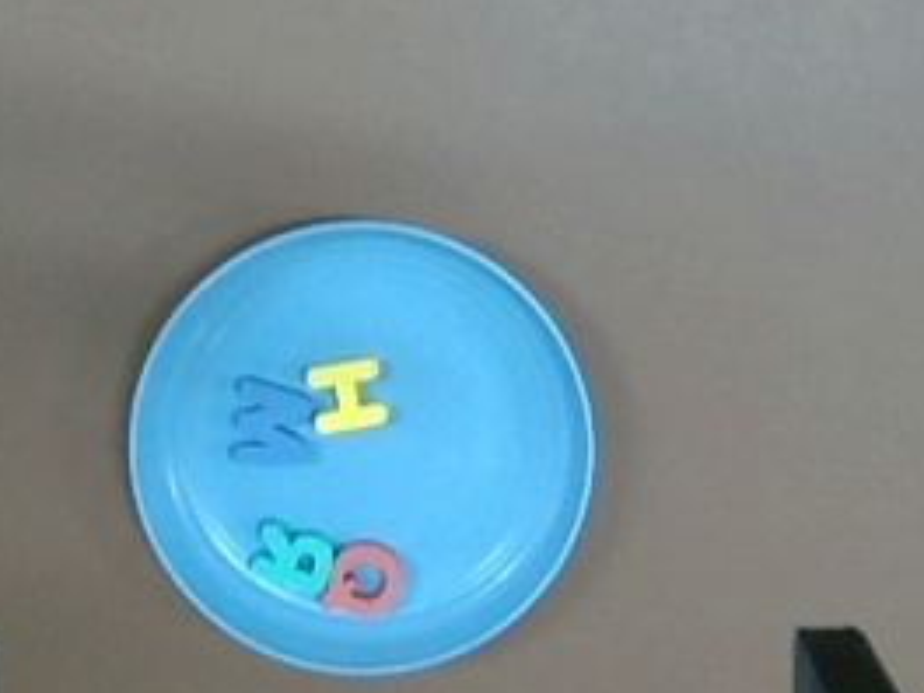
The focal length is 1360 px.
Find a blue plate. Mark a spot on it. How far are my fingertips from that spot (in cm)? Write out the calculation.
Where the fingertips would meet: at (398, 649), depth ≈ 16.4 cm
Blue plate: at (358, 421), depth ≈ 58.5 cm
Ahead = object depth − fingertip depth = 58.5 − 16.4 = 42.1 cm
Right of the fingertips ≈ -4.5 cm
Down from the fingertips ≈ 5.5 cm
Total distance = √(ahead² + right² + down²) = √(42.1² + (-4.5)² + 5.5²) = 42.7 cm
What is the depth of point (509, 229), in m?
0.590
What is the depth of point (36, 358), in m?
0.594
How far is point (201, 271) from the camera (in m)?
0.591
